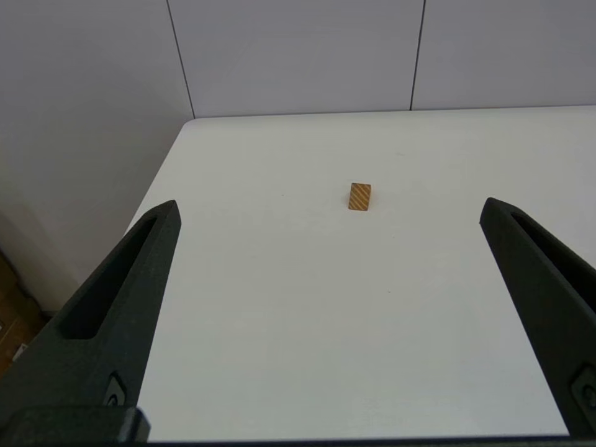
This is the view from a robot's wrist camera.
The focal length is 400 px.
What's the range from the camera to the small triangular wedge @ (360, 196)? 513 mm
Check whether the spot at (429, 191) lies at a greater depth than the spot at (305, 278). Yes
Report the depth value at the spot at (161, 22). 652 mm
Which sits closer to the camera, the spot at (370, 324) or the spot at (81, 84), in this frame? The spot at (370, 324)
